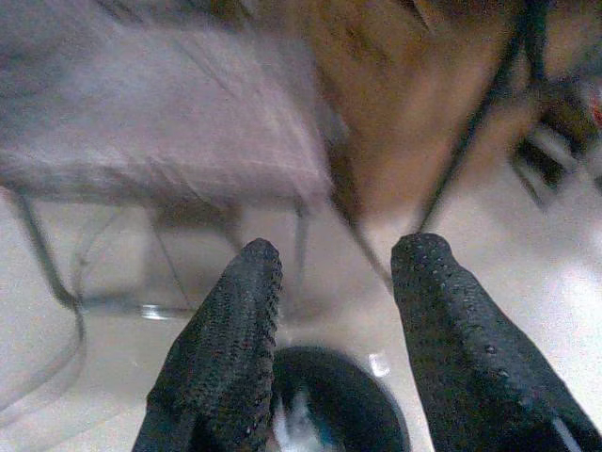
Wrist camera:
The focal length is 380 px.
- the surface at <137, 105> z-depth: 0.474 m.
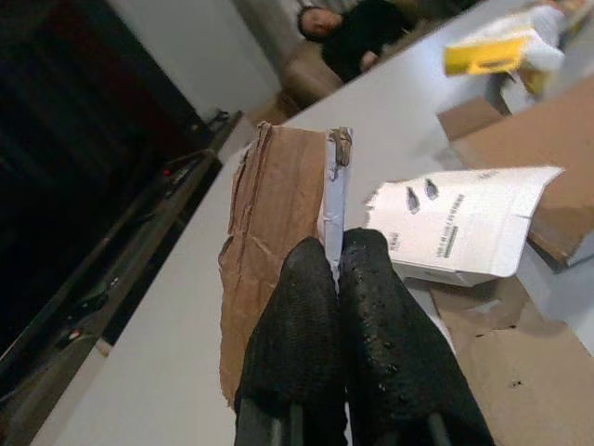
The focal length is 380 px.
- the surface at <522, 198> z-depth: 0.209 m.
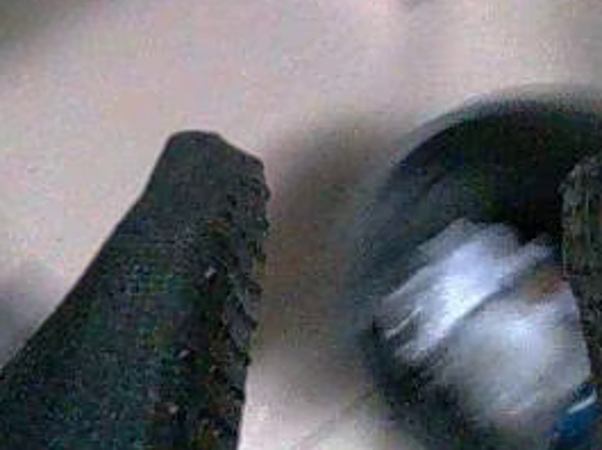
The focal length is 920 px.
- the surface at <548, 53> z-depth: 0.815 m.
